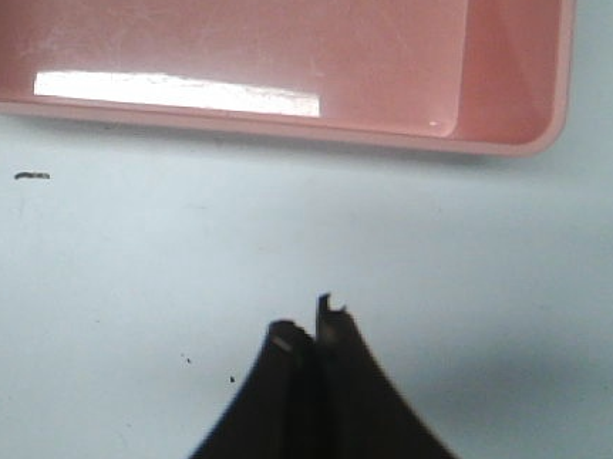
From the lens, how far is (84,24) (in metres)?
0.307

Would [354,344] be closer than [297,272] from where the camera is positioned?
Yes

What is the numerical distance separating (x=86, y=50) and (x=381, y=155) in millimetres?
141

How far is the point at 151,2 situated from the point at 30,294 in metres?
0.142

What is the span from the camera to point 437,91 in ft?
1.033

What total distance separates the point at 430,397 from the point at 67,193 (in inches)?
7.41

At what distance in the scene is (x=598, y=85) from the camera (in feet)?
1.046

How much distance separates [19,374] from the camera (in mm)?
320

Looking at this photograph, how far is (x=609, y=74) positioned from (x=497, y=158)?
64mm

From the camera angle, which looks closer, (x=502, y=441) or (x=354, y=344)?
(x=354, y=344)

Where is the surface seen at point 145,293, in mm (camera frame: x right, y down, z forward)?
(-73, 29, 319)

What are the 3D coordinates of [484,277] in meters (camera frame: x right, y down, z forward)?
(0.081, 0.022, 0.323)

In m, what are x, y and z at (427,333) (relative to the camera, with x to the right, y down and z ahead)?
(0.055, 0.047, 0.324)

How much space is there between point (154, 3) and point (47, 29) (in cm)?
4.9

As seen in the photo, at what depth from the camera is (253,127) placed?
214 mm

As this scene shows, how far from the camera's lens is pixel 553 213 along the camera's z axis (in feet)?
1.056

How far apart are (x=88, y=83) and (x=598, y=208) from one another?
237 millimetres

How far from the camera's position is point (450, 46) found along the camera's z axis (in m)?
0.313

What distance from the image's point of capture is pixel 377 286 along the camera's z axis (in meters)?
0.322

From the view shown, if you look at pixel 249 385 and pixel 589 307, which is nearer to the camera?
pixel 249 385

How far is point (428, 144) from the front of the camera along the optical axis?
21.5 cm
